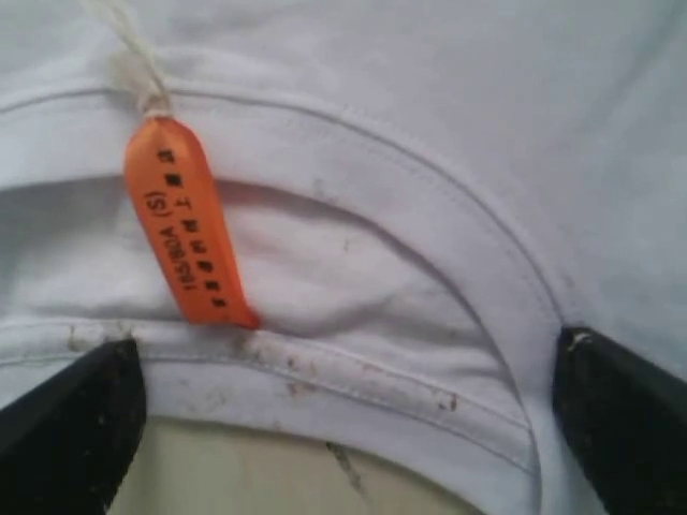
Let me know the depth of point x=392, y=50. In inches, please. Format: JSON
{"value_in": 4.1}
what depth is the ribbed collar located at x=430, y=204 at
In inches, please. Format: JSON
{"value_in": 4.2}
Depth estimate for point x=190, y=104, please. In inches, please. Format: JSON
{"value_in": 4.1}
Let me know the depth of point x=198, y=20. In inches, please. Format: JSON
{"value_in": 4.1}
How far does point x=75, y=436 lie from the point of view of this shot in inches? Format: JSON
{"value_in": 3.7}
